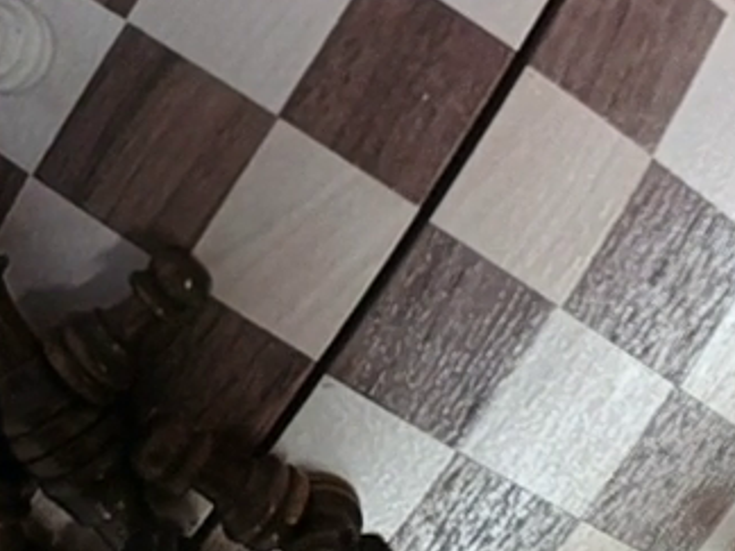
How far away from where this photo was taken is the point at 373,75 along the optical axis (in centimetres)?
12.1

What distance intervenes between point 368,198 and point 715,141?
0.064 m

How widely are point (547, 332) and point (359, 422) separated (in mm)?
36

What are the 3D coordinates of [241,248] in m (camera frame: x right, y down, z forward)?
(-0.020, -0.004, 0.124)

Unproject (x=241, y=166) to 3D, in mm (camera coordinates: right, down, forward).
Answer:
(-20, -17, 122)

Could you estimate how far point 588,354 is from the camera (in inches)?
5.27

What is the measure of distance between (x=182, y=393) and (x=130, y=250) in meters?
0.026

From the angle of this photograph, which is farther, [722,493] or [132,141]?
[722,493]

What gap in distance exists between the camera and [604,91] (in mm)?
126

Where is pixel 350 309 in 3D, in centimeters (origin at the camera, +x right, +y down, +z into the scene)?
(-0.3, 0.6, 12.8)

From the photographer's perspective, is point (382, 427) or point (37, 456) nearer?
point (37, 456)

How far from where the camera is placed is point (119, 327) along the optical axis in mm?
115

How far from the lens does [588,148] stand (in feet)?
0.417

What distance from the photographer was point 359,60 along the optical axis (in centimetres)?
12.1

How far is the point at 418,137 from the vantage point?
12.4 cm

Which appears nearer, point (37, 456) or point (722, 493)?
point (37, 456)

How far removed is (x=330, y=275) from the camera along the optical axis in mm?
127

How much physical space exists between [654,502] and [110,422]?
4.01 inches

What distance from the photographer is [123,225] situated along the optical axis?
122 mm

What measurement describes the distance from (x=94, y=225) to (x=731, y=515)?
0.445 ft
